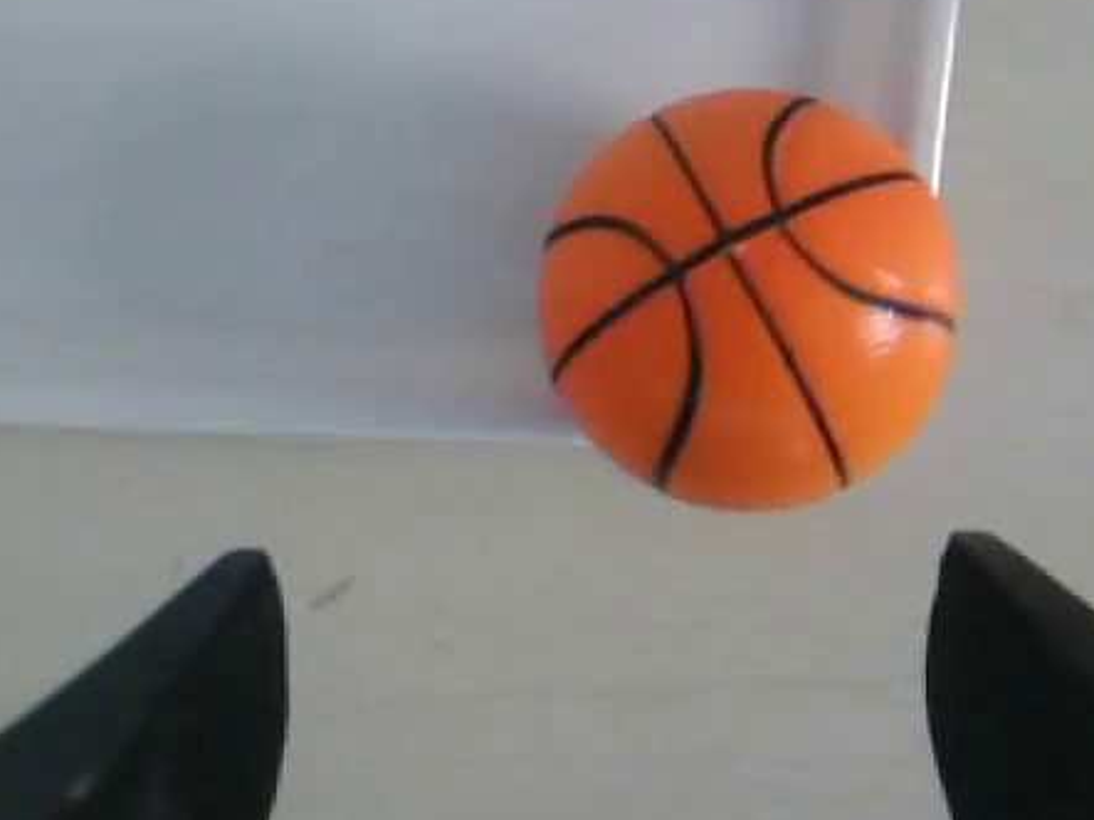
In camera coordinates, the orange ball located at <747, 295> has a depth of 14.9 cm.
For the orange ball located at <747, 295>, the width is 5.6 cm.
